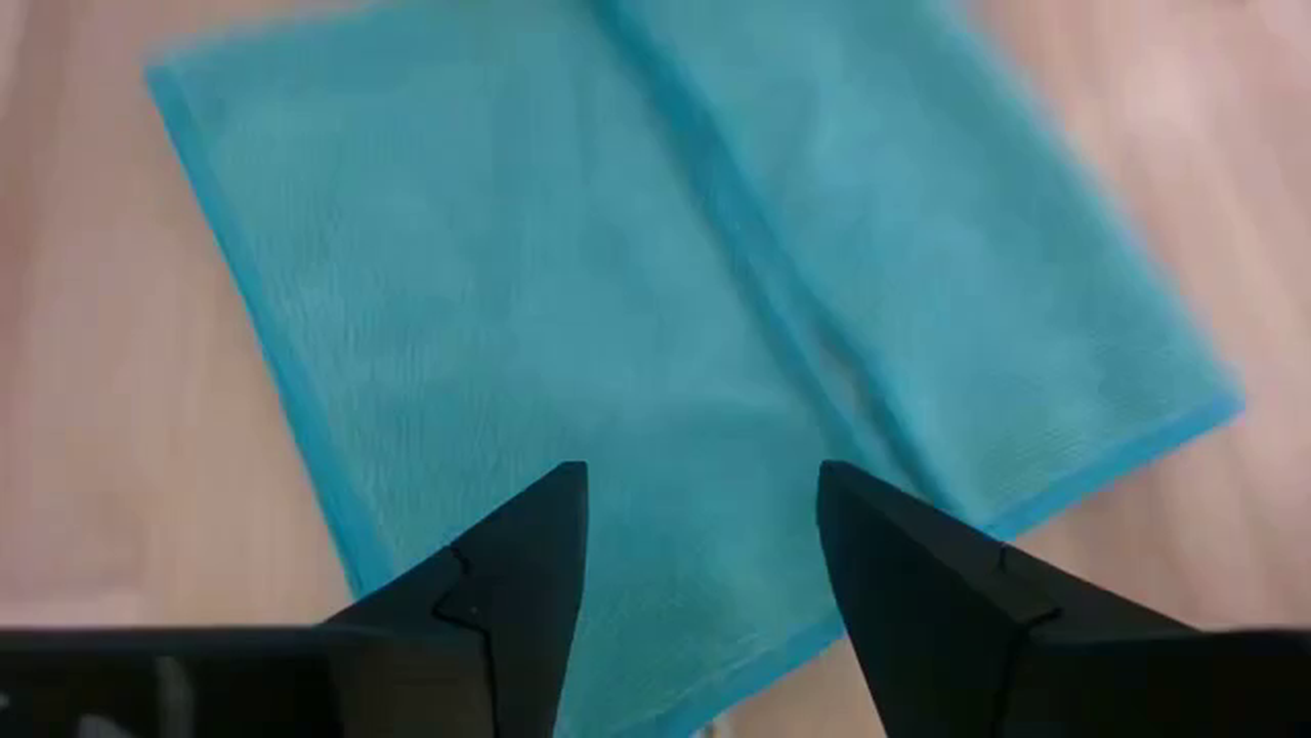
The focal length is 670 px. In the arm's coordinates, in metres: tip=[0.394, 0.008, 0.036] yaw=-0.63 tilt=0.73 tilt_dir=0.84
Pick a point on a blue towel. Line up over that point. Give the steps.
Blue towel: pixel (693, 242)
Where the gripper would land: (685, 521)
Offset right in the picture: about 0.002 m
Offset up in the picture: about 0.068 m
Picture right, in the arm's axes = (cos(yaw), sin(yaw)) = (cos(-0.63), sin(-0.63)) = (0.808, -0.589)
Picture up, in the arm's axes = (-sin(yaw), cos(yaw)) = (0.589, 0.808)
Move = offset right * picture right + offset up * picture up = 0.002 * (0.808, -0.589) + 0.068 * (0.589, 0.808) = (0.042, 0.054) m
New position = tip + move = (0.394, 0.008) + (0.042, 0.054) = (0.436, 0.062) m
Length of the move = sqrt(0.042^2 + 0.054^2) = 0.068 m
Lined up before moving (within 0.02 m)? 0.068 >= 0.02, so no
